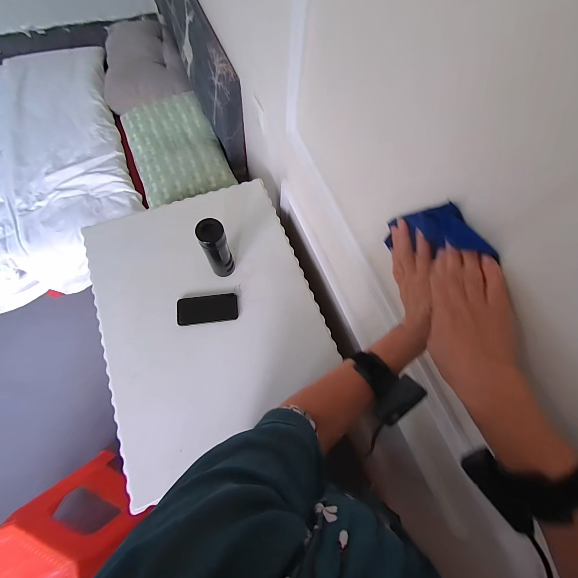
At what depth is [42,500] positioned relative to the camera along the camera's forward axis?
33.51 inches

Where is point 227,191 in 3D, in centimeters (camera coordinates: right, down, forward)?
(-20.9, -33.0, 91.0)

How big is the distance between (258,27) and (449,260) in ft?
2.67

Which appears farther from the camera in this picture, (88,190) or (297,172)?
(88,190)

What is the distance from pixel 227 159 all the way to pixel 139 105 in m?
0.53

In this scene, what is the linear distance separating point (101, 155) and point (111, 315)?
938mm

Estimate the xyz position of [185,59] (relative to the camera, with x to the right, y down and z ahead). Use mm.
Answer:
(-465, -1025, 1202)

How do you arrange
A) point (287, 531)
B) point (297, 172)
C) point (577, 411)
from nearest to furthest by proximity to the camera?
point (287, 531) → point (577, 411) → point (297, 172)

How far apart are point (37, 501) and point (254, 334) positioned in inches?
34.03

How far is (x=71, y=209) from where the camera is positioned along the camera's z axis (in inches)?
44.64

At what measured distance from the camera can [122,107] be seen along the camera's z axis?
4.349ft

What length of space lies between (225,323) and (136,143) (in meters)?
1.09

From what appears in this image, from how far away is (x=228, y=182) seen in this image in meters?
1.18

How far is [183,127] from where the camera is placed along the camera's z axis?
127.0cm

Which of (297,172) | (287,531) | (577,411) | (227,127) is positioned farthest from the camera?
(227,127)

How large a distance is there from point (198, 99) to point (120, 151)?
17.52 inches

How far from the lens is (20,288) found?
1.23m

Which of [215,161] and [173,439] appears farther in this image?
[215,161]

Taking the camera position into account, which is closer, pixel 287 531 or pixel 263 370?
pixel 287 531

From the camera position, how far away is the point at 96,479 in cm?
102.9

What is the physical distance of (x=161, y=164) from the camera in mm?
1170

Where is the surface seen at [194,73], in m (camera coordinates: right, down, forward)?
(-0.415, -0.944, 1.177)

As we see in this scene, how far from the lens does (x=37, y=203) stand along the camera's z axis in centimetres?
116.6
